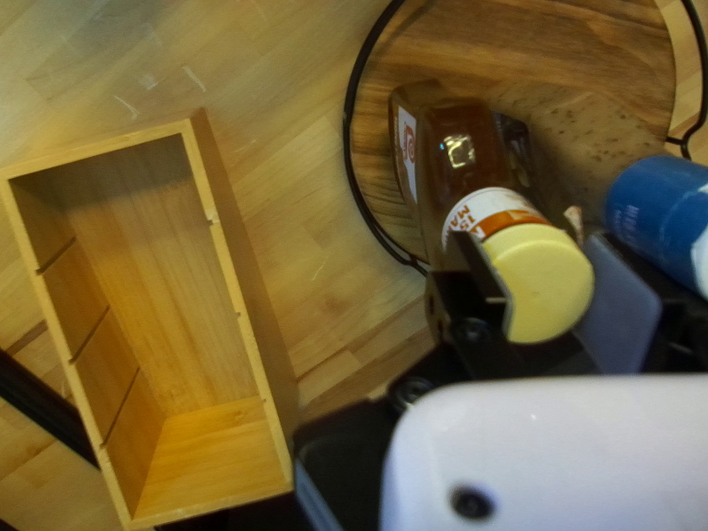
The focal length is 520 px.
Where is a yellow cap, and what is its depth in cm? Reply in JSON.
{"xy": [539, 260], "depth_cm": 14.9}
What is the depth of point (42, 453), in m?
0.476
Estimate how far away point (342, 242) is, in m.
0.412
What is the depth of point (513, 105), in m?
0.291
